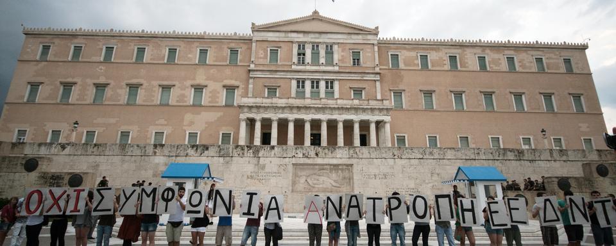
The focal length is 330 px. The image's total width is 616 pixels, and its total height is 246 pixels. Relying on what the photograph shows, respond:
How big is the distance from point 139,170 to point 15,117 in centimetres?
2240

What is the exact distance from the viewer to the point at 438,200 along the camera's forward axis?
8719mm

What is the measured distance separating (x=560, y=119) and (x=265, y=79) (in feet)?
100

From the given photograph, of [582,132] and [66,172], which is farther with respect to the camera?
[582,132]

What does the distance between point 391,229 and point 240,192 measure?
1089 centimetres

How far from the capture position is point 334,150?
1927cm

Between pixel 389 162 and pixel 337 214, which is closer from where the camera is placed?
pixel 337 214

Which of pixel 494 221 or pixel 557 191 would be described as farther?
pixel 557 191

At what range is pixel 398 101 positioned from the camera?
112ft

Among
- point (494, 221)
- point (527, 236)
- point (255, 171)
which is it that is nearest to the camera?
point (494, 221)

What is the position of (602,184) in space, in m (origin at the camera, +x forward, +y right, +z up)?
(17.39, 15.55, -3.24)

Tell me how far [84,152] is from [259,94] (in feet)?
54.4

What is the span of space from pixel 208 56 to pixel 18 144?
738 inches

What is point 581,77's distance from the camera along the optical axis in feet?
117

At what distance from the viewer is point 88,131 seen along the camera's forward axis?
31359 millimetres

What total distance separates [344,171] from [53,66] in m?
32.8

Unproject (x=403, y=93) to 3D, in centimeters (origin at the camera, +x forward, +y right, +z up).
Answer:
(3434, 995, 312)

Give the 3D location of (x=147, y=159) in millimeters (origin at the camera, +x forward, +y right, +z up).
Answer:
(19094, -9330, -2104)

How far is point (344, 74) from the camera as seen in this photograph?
33906mm

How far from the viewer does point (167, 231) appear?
7.80 meters

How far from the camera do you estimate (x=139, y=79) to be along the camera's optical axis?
33656 millimetres

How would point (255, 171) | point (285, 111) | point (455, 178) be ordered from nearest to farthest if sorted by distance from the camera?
point (455, 178) → point (255, 171) → point (285, 111)

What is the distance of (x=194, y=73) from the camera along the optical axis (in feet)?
112
